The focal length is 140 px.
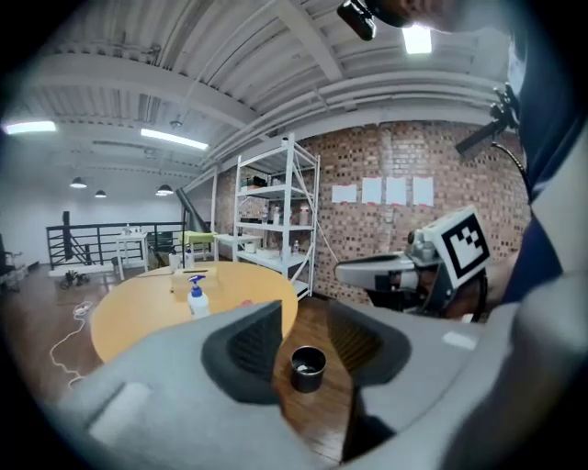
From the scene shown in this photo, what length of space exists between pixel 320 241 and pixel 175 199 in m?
5.80

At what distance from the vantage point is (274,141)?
2.11 metres

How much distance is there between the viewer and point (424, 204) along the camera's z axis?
1.06m

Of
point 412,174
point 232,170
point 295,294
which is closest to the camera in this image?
point 295,294

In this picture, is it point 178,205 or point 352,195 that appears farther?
point 178,205

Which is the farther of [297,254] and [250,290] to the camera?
[297,254]

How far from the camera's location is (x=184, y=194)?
2.009 ft

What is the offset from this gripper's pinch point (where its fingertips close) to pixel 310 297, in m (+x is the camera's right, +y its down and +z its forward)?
(0.119, 0.822, 1.638)

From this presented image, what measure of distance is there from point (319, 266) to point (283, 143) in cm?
148.0

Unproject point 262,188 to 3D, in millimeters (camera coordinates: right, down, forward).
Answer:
(-414, -479, 1431)

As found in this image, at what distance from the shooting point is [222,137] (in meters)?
2.35

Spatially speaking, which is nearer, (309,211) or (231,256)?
(309,211)

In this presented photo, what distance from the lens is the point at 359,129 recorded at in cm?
134.7

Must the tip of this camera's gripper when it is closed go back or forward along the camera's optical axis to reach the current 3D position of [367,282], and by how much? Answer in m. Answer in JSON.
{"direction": "forward", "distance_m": 0.040}

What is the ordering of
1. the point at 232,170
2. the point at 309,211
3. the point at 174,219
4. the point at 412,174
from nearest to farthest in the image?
the point at 412,174 < the point at 309,211 < the point at 232,170 < the point at 174,219

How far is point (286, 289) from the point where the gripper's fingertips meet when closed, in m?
0.60

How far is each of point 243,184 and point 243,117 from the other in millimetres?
1120

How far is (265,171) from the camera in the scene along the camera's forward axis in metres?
1.96

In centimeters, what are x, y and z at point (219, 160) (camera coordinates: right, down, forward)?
(-207.3, -185.2, 298.8)

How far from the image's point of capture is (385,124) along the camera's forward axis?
1176mm

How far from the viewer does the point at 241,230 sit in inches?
101.58

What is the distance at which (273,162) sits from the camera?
160.8 cm

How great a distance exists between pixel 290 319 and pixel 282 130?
2.67 metres

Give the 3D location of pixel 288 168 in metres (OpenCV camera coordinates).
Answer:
(-0.108, -0.600, 1.216)

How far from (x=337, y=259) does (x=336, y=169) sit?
3.545ft

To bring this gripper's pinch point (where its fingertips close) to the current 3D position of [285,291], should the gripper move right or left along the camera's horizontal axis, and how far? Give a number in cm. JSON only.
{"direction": "left", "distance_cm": 8.2}

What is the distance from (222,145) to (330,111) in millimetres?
2010
